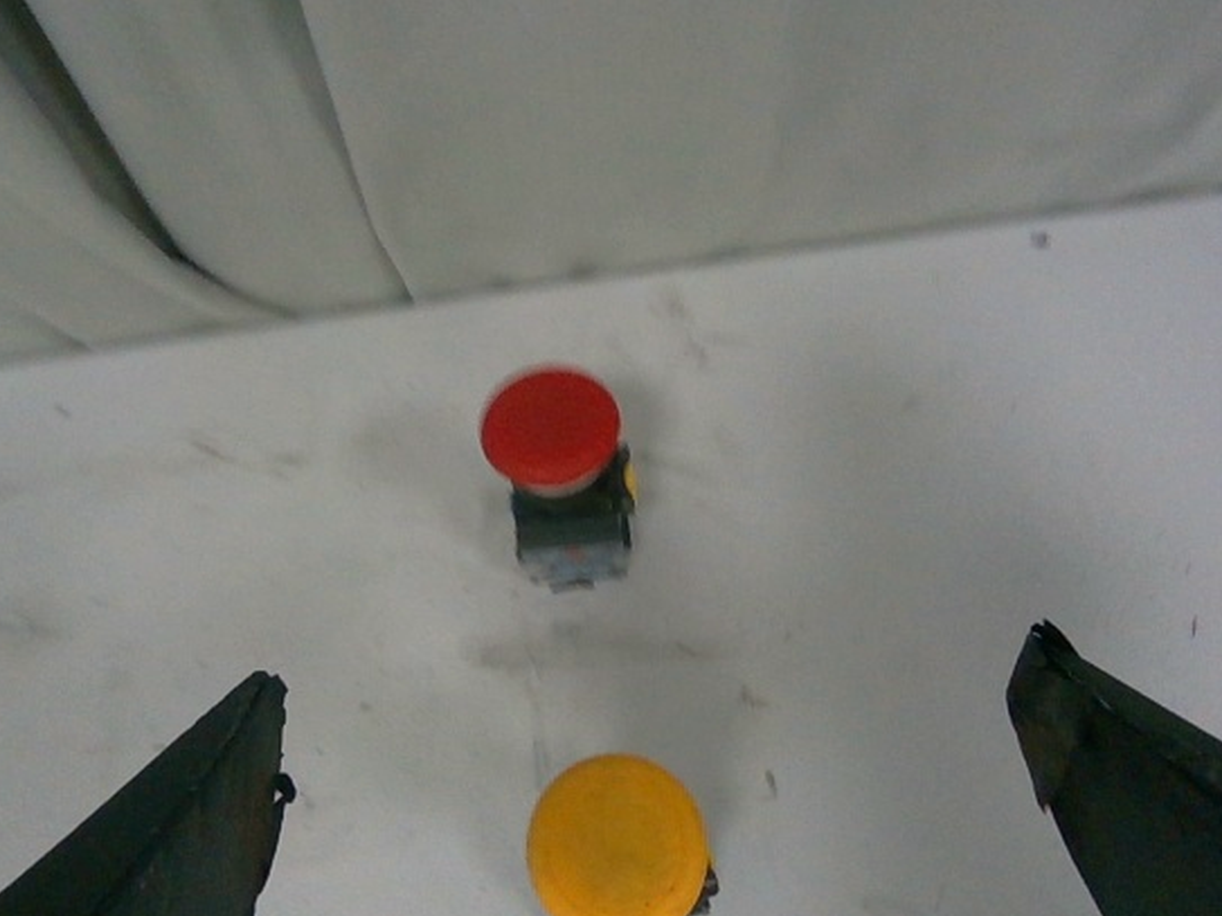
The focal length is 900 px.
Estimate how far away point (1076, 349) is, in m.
0.317
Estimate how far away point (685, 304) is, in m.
0.350
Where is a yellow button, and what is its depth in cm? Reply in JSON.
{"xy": [620, 847], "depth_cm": 18.4}
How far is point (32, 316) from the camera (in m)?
0.348
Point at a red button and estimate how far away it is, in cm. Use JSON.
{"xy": [556, 471], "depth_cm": 23.5}
